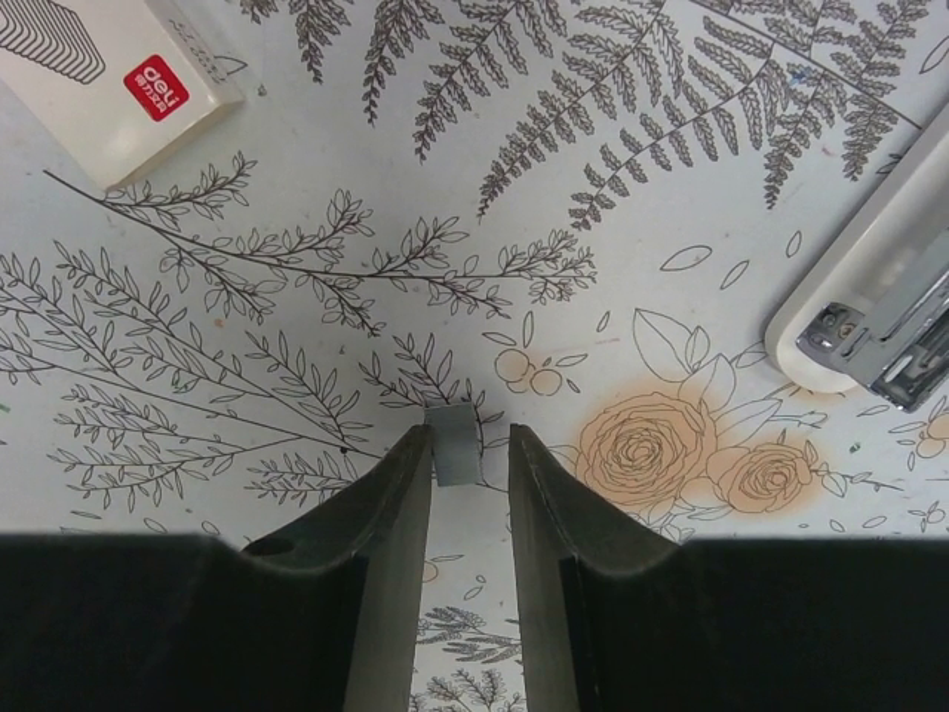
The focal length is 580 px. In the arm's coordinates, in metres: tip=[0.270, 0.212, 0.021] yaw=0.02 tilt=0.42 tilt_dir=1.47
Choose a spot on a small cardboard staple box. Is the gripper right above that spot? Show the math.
Small cardboard staple box: at (120, 77)
Going straight down, the gripper lands at: (469, 430)
Offset right in the picture ~ -0.060 m
Offset up in the picture ~ 0.083 m
Picture right, in the arm's axes = (cos(yaw), sin(yaw)) = (cos(0.02), sin(0.02)) = (1.000, 0.020)
Picture up, in the arm's axes = (-sin(yaw), cos(yaw)) = (-0.020, 1.000)
Move = offset right * picture right + offset up * picture up = -0.060 * (1.000, 0.020) + 0.083 * (-0.020, 1.000) = (-0.062, 0.082) m
New position = tip + move = (0.270, 0.212) + (-0.062, 0.082) = (0.208, 0.294) m
Length of the move = sqrt((-0.062)**2 + 0.082**2) = 0.103 m
Lined up (within 0.02 m)? 0.103 >= 0.02, so no
